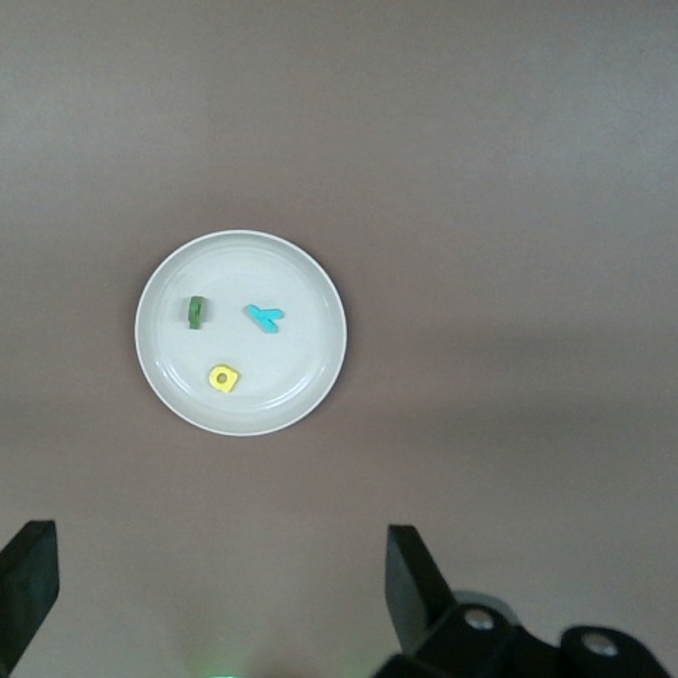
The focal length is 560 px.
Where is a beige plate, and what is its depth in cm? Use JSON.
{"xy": [297, 382], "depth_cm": 55.3}
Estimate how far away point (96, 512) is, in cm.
60.3
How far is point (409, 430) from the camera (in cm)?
56.6
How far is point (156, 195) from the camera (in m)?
0.523
